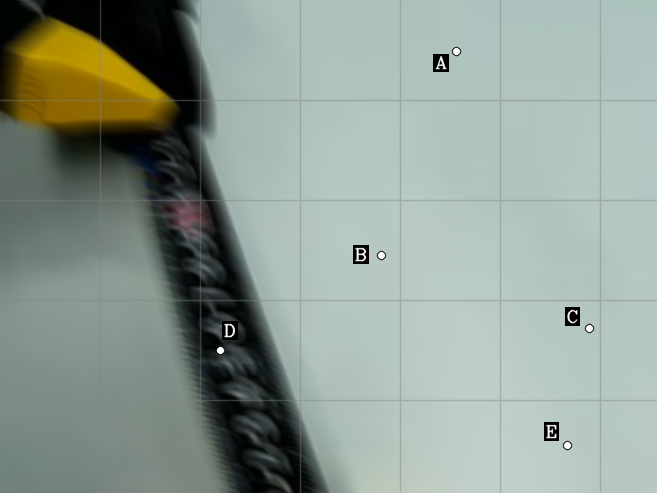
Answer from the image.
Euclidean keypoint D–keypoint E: 113 mm
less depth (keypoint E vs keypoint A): Keypoint E
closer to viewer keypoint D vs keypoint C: Keypoint D
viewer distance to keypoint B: 152 mm
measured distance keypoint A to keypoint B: 105 mm
